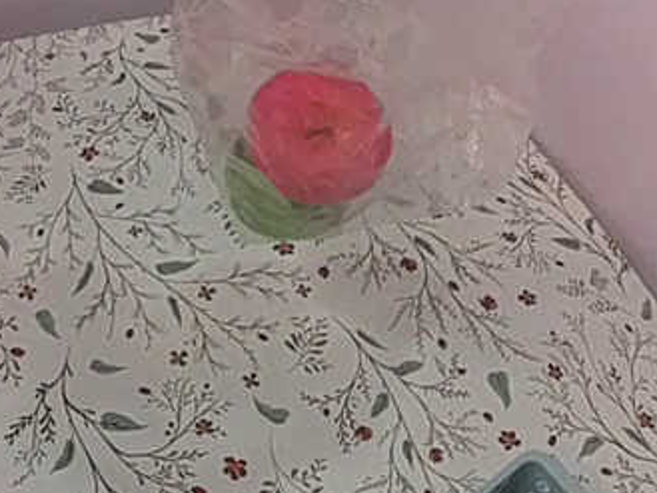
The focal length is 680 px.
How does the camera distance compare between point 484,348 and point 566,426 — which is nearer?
point 566,426

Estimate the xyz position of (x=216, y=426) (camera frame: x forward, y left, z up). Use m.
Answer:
(0.444, 0.076, -0.121)

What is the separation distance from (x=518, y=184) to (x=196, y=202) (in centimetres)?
32.0

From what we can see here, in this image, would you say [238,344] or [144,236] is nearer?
[238,344]

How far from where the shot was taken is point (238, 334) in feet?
1.628

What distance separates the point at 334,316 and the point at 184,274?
0.399 feet

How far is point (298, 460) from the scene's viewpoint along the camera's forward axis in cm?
43.7

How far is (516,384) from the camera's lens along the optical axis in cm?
50.8

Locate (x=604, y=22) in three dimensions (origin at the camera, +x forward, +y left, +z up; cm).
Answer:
(60.5, -26.7, 22.1)

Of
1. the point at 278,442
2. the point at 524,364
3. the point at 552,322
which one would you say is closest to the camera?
the point at 278,442

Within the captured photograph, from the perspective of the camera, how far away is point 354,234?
58.5cm

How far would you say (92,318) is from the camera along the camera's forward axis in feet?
1.586

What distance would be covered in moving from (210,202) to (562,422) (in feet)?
1.122

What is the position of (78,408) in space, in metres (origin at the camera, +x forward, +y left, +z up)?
(0.433, 0.170, -0.108)

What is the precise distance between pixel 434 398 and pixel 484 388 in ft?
0.141

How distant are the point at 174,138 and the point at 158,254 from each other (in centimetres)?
14.6

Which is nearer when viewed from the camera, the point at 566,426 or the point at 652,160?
the point at 566,426

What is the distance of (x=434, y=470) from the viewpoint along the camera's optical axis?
44.9 centimetres

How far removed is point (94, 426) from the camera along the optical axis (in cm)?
42.7

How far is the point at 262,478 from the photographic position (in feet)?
1.394

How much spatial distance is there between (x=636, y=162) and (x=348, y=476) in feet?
1.346

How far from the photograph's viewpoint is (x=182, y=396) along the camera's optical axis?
45.5 centimetres

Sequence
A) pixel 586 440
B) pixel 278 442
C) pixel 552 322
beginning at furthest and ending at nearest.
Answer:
pixel 552 322, pixel 586 440, pixel 278 442
